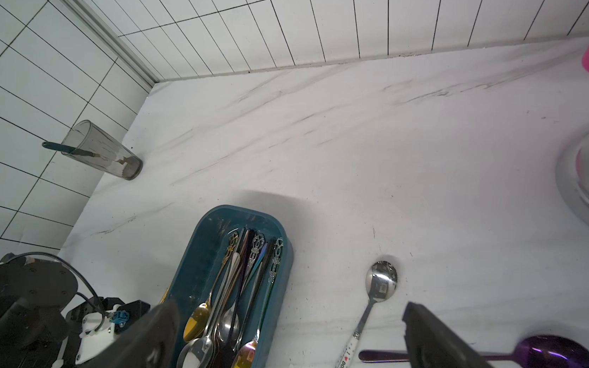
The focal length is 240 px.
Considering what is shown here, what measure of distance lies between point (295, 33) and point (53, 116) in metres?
0.626

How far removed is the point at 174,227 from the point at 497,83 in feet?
2.009

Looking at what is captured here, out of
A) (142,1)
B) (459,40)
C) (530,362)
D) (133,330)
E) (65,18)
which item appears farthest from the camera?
(65,18)

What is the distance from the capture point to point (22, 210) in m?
0.543

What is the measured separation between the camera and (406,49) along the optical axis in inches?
18.46

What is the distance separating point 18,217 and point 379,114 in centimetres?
82.7

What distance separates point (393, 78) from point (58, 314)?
57.7 centimetres

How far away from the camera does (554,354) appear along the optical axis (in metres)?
0.227

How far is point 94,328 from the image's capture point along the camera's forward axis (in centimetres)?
28.7

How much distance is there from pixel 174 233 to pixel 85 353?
0.216 metres

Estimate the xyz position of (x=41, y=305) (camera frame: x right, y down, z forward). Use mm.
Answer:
(-265, 118, 242)

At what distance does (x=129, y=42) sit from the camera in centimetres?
66.6

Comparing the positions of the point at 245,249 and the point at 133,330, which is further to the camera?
the point at 245,249

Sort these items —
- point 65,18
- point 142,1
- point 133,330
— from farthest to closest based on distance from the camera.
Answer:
point 65,18 → point 142,1 → point 133,330

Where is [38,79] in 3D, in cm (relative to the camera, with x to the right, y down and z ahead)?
(-61.0, -23.3, 54.5)

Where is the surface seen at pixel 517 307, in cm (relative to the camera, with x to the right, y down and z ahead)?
(24.2, 12.5, 26.4)

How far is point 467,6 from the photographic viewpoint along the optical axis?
381mm

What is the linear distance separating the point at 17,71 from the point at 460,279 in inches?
36.21

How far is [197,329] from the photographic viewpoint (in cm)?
35.4

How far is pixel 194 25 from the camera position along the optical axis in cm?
55.9

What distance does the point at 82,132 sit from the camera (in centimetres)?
49.4

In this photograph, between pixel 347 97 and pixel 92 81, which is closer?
pixel 347 97

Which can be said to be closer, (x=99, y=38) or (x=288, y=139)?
(x=288, y=139)
